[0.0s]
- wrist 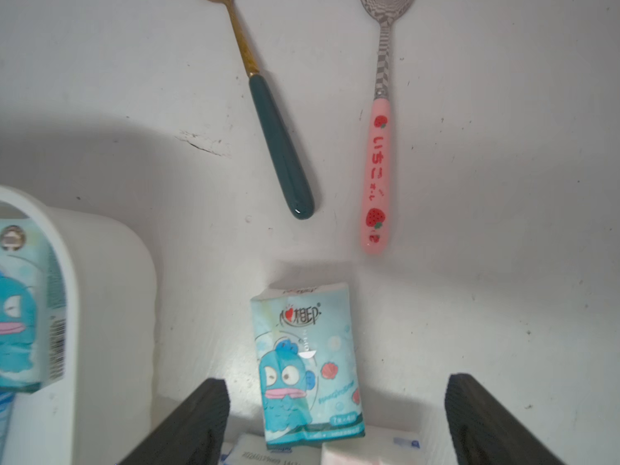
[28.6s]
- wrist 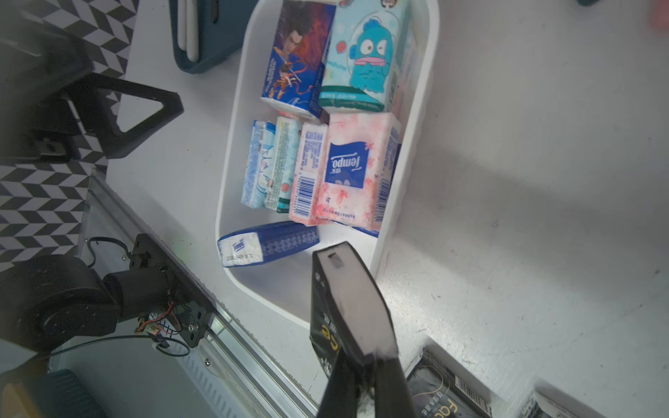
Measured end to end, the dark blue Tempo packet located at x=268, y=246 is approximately 9.0 cm.
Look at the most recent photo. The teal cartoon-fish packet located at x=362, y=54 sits 15.5 cm from the camera.
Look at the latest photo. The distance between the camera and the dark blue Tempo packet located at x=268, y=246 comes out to 19.0 cm.
